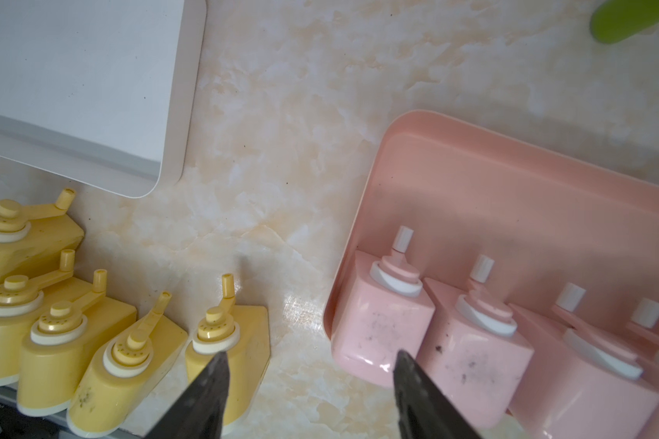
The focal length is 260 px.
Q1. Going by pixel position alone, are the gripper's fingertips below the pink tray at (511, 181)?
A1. Yes.

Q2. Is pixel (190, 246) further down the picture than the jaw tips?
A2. No.

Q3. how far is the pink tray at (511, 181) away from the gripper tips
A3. 0.222 meters, roughly.

